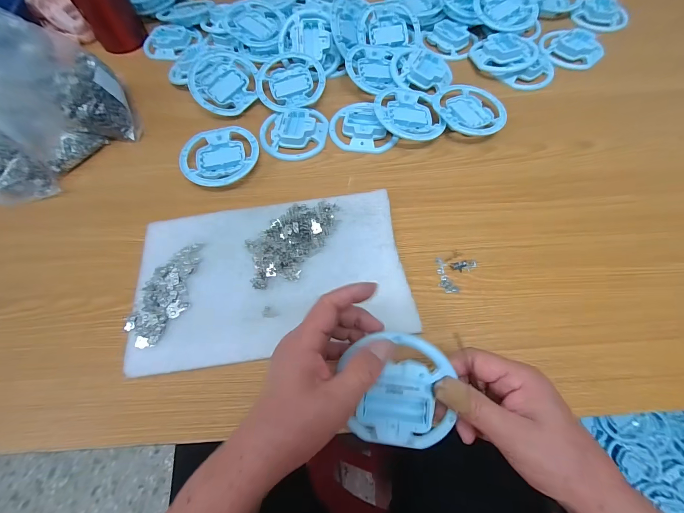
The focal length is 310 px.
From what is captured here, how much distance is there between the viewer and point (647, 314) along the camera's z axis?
1.065 feet

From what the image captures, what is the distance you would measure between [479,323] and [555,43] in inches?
21.28

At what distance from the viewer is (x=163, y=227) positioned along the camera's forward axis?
377 mm

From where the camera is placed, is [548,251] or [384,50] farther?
[384,50]

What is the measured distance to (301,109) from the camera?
468 millimetres

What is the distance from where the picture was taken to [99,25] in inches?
21.78

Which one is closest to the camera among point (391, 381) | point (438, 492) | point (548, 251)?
point (391, 381)

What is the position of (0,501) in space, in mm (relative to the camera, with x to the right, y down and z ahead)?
(-1061, 761, 969)

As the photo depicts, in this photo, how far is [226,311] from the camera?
0.34m

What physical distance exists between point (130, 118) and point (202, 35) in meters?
0.25

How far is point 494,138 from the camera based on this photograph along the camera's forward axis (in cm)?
45.7

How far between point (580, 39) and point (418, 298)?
56.6 centimetres

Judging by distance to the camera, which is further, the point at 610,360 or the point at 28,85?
the point at 28,85

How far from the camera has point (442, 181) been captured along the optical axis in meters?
0.42

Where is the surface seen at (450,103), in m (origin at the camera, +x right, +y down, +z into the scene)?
(0.162, -0.229, 0.469)

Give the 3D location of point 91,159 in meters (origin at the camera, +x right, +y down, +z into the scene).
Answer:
(-0.374, -0.144, 0.467)

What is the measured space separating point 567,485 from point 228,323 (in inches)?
12.08

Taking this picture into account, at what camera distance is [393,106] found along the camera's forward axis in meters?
0.46

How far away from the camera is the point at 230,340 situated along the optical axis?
0.33 metres

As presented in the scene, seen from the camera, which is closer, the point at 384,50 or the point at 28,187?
the point at 28,187

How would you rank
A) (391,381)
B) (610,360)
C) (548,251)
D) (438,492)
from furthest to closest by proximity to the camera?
(438,492)
(548,251)
(610,360)
(391,381)

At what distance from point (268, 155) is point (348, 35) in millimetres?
251

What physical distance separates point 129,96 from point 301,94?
0.29m
